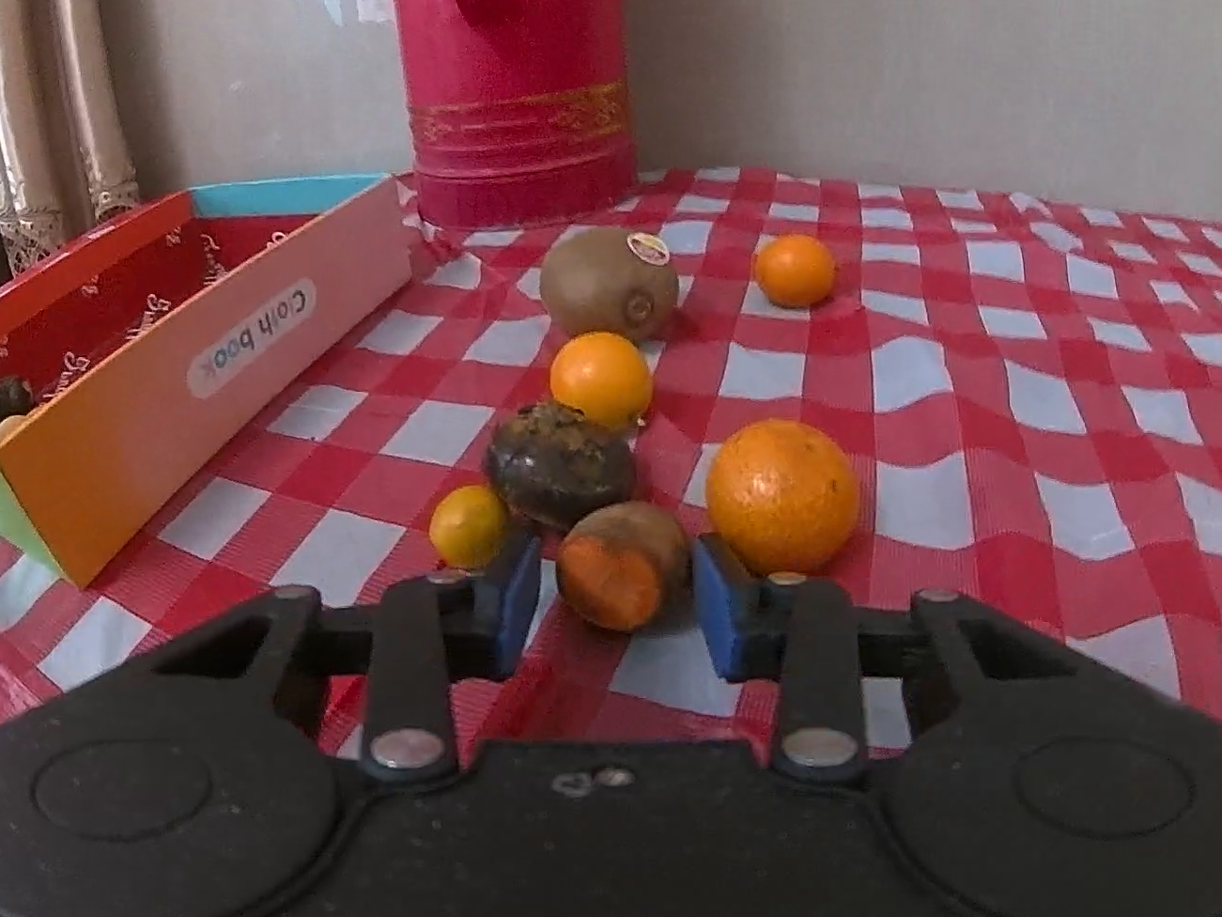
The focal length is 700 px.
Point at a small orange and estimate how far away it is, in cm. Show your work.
Position in the image: (793, 269)
Edge pixels: (762, 290), (830, 252)
Size in the image = sqrt((830 - 762)^2 + (290 - 252)^2) = 78 px
Actual size: about 3.5 cm
Depth = focal length * actual size / size in the image = 700 * 3.5 / 78 = 31.4 cm
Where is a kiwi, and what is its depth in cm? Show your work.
Position in the image: (595, 282)
Edge pixels: (541, 277), (677, 289)
Size in the image = sqrt((677 - 541)^2 + (289 - 277)^2) = 137 px
Actual size: about 5.6 cm
Depth = focal length * actual size / size in the image = 700 * 5.6 / 137 = 28.6 cm
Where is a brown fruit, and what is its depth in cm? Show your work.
Position in the image: (626, 557)
Edge pixels: (576, 612), (670, 513)
Size in the image = sqrt((670 - 576)^2 + (612 - 513)^2) = 137 px
Actual size: about 3.2 cm
Depth = focal length * actual size / size in the image = 700 * 3.2 / 137 = 16.4 cm
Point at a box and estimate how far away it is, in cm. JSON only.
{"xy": [166, 324], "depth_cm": 20.8}
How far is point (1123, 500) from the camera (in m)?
0.18
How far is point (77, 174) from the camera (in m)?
0.62
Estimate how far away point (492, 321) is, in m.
0.32
